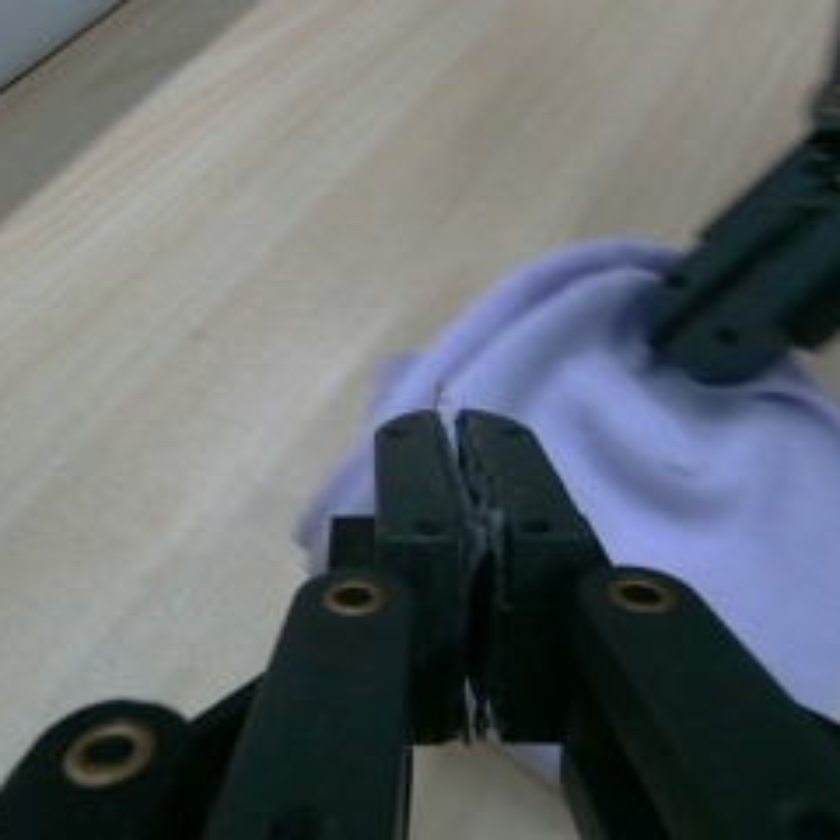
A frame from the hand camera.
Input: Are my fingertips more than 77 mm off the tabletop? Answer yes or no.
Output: No.
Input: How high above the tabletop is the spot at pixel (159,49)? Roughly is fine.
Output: 0 mm.
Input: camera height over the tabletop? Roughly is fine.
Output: 134 mm.
